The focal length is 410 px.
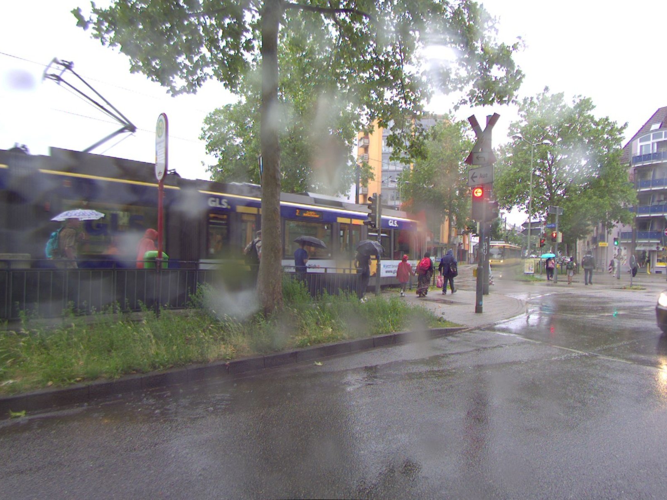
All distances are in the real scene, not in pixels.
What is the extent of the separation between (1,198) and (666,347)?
42.1ft

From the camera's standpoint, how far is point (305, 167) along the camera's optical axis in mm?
30960

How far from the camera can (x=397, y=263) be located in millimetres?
14637

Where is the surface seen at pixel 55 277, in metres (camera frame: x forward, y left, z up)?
(6.17, 4.27, -0.41)

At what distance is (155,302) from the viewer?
723 centimetres

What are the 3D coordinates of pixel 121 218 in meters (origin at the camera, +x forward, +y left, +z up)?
(9.36, 4.90, 0.69)

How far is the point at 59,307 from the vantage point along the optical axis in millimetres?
6187

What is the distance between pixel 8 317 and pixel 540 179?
42.5m

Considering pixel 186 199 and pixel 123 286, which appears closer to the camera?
pixel 123 286

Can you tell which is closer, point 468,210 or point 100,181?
point 100,181

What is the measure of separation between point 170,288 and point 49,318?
1.89 meters

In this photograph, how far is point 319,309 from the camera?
767 centimetres

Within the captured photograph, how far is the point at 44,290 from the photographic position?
6.01 metres

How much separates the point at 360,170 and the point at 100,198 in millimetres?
25058

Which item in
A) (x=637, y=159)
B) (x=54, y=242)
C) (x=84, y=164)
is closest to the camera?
(x=54, y=242)

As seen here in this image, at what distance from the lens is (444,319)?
862 centimetres

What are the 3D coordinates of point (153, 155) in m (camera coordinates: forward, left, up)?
(7.39, 3.27, 1.65)

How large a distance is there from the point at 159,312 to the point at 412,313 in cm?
503

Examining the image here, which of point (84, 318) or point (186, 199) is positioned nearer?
point (84, 318)

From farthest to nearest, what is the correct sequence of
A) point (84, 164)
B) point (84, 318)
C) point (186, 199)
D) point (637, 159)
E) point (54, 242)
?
1. point (637, 159)
2. point (186, 199)
3. point (84, 164)
4. point (54, 242)
5. point (84, 318)

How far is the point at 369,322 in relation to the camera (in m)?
7.68

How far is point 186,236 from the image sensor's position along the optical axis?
10.4 m

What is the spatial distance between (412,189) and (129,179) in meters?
48.7
